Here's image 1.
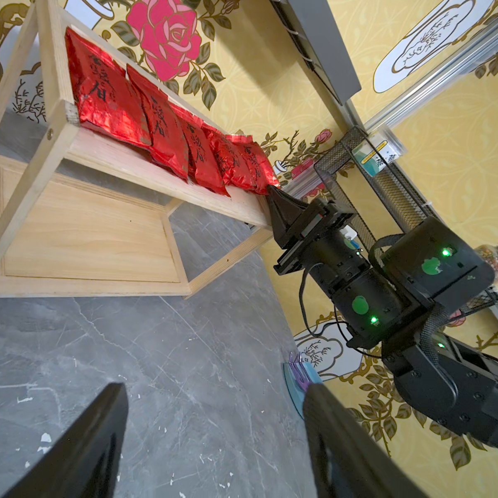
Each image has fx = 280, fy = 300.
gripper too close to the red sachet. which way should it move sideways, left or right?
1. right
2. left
1.

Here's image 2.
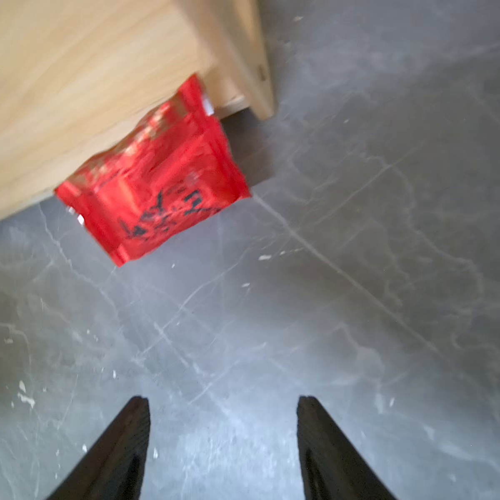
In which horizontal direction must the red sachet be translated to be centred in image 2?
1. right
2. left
1.

